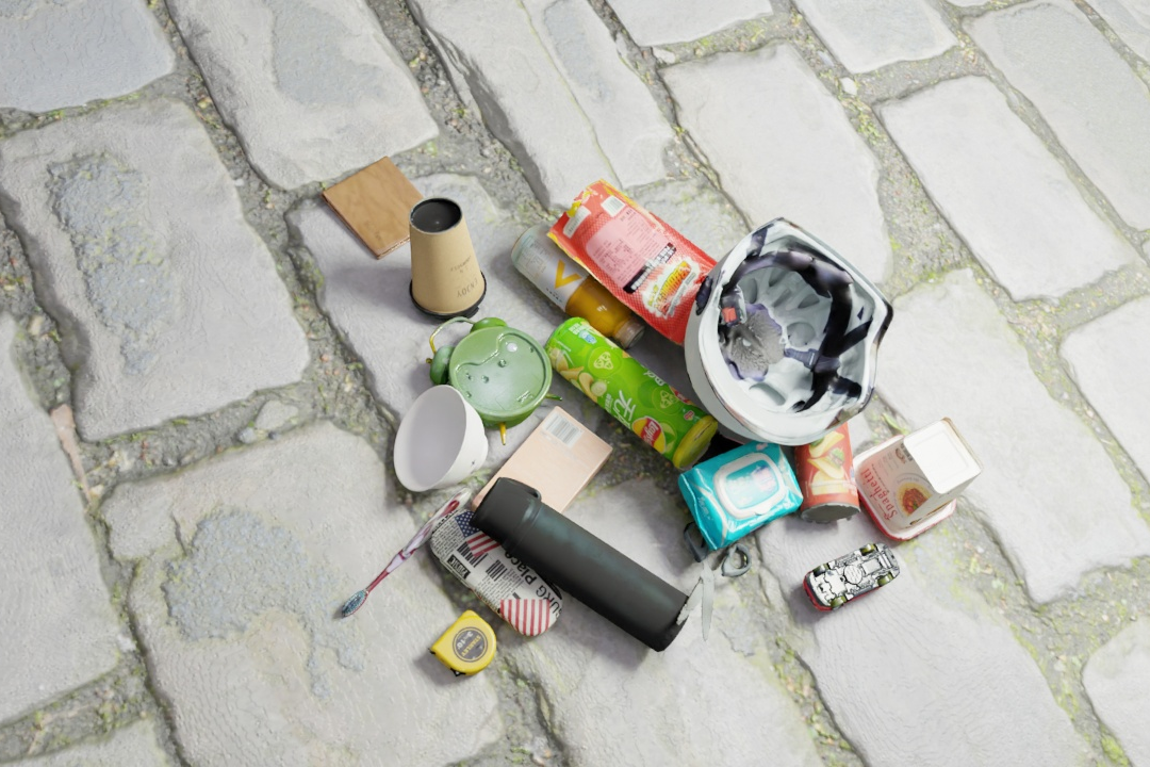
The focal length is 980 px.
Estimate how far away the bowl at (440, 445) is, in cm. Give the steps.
Endpoints: (440, 385), (440, 488)
Physical size ~ 11.3 cm
Size in the image = 488 - 385 = 103 px
Depth = focal length * physical size / size in the image = 980 * 11.3 / 103 = 107.5 cm
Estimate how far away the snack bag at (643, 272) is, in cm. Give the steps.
Endpoints: (551, 226), (686, 328)
Physical size ~ 20.3 cm
Size in the image = sqrt((686 - 551)**2 + (328 - 226)**2) = 169 px
Depth = focal length * physical size / size in the image = 980 * 20.3 / 169 = 117.7 cm
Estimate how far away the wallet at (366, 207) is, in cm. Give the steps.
Endpoints: (351, 175), (408, 240)
Physical size ~ 10.8 cm
Size in the image = sqrt((408 - 351)**2 + (240 - 175)**2) = 86 px
Depth = focal length * physical size / size in the image = 980 * 10.8 / 86 = 123.1 cm
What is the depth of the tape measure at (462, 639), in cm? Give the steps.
Endpoints: (488, 623), (447, 667)
Physical size ~ 6.2 cm
Size in the image = sqrt((488 - 447)**2 + (667 - 623)**2) = 60 px
Depth = focal length * physical size / size in the image = 980 * 6.2 / 60 = 101.3 cm
